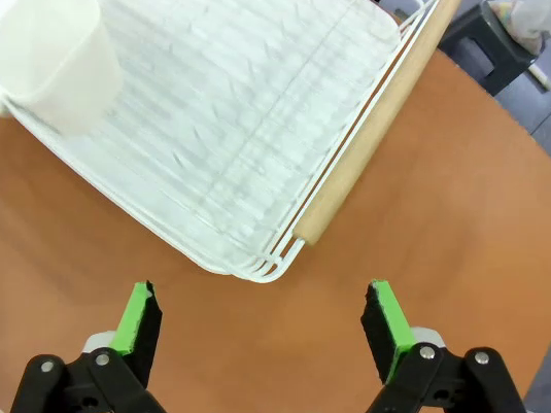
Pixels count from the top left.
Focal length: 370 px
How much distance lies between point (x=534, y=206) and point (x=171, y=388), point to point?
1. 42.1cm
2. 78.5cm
1.
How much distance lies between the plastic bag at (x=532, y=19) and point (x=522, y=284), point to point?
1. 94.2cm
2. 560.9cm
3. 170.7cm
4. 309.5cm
1.
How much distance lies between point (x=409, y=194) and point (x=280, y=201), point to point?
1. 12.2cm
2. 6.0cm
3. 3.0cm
1.
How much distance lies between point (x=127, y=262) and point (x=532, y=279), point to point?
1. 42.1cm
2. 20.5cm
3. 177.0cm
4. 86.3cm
1.
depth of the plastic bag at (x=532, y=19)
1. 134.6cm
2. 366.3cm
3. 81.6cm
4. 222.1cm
3.
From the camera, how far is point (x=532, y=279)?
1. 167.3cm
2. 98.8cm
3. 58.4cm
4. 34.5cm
4.
